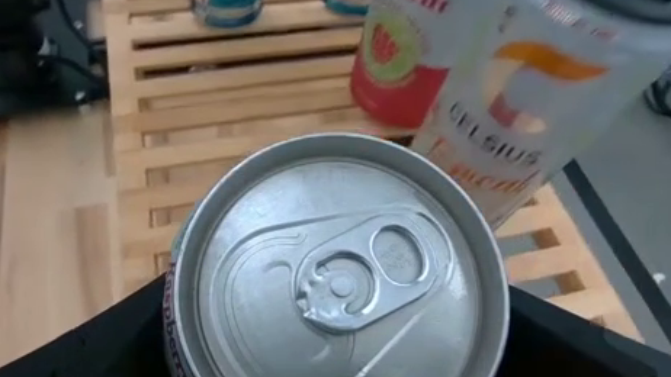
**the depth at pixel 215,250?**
~7.8 cm

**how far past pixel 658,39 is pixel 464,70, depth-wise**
~4.0 cm

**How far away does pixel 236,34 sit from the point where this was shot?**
~32.4 cm

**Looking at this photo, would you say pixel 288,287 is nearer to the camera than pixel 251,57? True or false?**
true

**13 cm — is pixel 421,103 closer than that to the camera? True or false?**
false

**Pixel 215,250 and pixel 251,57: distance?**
~26.0 cm

